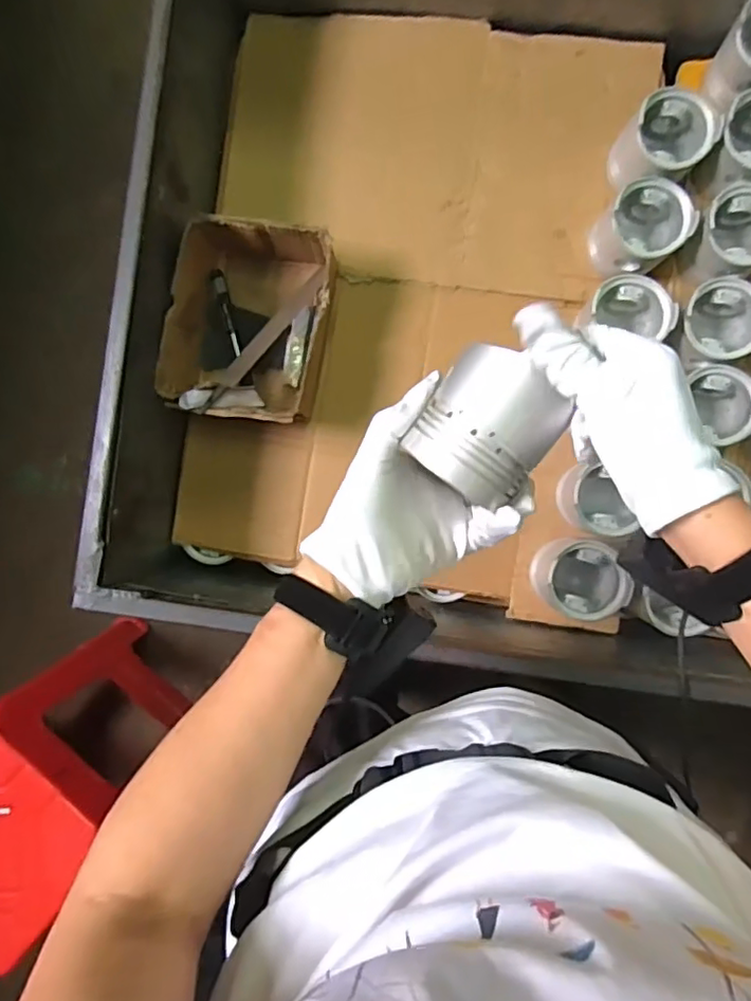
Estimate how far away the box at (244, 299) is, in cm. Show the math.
Endpoints: (261, 222), (230, 418)
True size: about 23.3 cm
Apparent size = sqrt((261 - 230)^2 + (418 - 222)^2) = 198 px
Focal length: about 620 px
Distance = focal length * true size / apparent size = 620 * 23.3 / 198 = 73.0 cm
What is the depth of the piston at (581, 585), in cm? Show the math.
Endpoints: (530, 580), (632, 580)
True size: about 11.4 cm
Apparent size = 632 - 530 = 102 px
Distance = focal length * true size / apparent size = 620 * 11.4 / 102 = 69.3 cm
